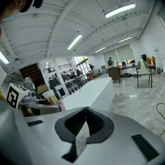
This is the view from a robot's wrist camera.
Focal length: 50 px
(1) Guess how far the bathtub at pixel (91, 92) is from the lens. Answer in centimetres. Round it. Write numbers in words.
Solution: one hundred forty-seven centimetres
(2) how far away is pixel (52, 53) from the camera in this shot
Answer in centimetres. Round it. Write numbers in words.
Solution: two hundred sixty-six centimetres
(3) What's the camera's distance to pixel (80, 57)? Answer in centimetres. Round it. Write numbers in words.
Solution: four hundred eighty-one centimetres
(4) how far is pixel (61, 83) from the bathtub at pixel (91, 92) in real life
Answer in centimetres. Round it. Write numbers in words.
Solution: two hundred twenty-four centimetres
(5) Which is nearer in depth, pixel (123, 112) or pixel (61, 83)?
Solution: pixel (123, 112)
